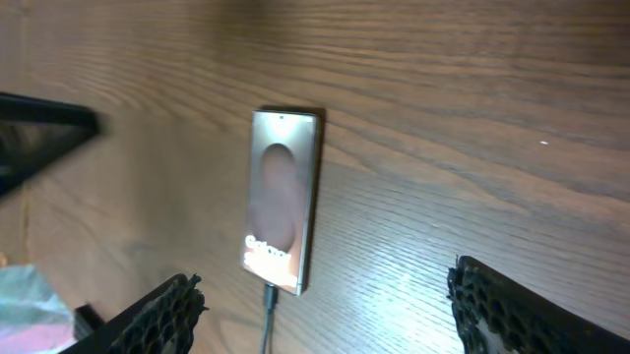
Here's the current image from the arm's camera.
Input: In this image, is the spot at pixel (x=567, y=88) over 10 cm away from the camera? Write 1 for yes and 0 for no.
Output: 1
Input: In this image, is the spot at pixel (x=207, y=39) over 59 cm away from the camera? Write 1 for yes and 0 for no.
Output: 0
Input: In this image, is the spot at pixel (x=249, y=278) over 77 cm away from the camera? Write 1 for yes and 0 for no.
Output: 0
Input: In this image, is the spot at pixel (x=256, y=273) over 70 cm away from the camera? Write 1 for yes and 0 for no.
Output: 0
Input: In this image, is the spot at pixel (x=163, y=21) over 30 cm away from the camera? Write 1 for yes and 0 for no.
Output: 1
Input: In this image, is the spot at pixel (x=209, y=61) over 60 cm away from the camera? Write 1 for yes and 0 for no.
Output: 0
